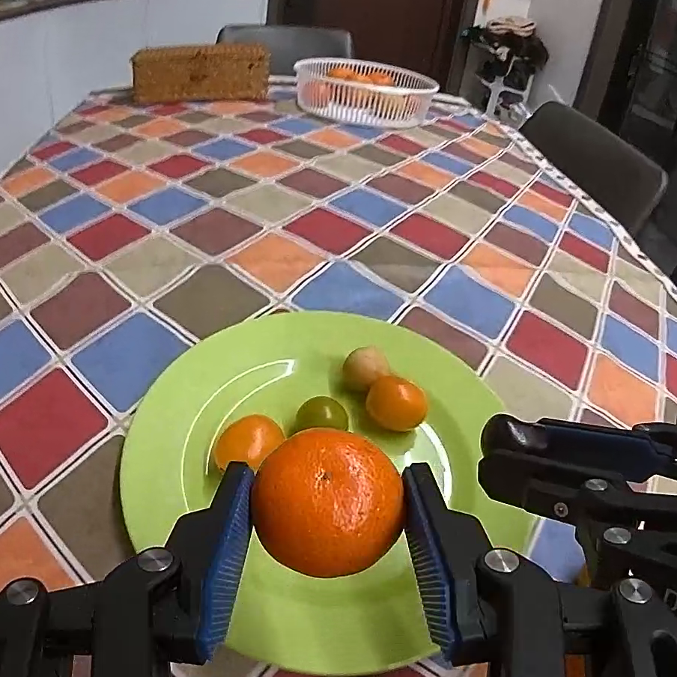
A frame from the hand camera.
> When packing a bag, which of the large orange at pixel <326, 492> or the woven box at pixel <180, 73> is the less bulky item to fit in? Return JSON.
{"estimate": "the large orange"}
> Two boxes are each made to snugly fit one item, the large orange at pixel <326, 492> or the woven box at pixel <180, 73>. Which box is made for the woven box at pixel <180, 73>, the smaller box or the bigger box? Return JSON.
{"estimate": "the bigger box"}
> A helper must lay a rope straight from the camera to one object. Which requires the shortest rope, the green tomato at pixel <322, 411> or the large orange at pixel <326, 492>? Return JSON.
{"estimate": "the large orange"}
